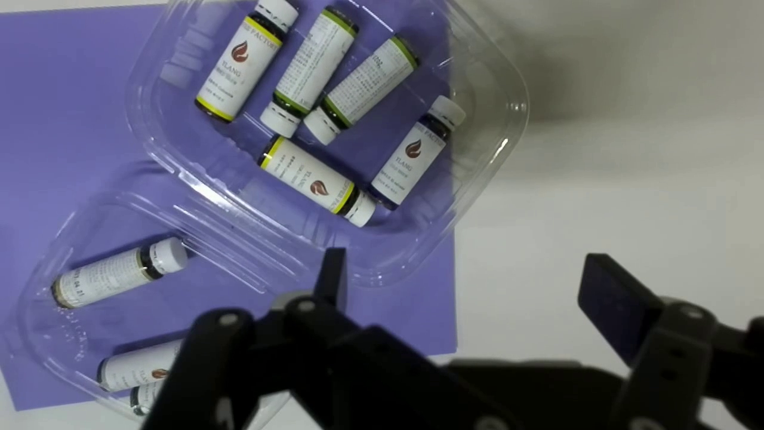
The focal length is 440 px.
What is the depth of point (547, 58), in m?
0.294
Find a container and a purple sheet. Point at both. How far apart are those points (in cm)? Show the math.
Container: pixel (203, 197), depth ≈ 29.0 cm
Purple sheet: pixel (70, 49), depth ≈ 25.7 cm
Difference across the image ≈ 10.7 cm
Depth difference = 29.0 - 25.7 = 3.3 cm
Total distance = √(difference across the image² + depth difference²) = √(10.7² + 3.3²) = 11.2 cm
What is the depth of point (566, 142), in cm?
31.3
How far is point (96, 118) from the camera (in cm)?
26.9
